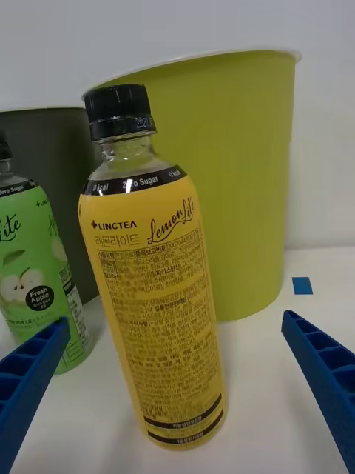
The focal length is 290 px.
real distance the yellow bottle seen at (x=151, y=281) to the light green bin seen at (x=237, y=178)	13.5 cm.
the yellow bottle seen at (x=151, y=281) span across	5.8 cm.
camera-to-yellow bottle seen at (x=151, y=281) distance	13.4 cm.
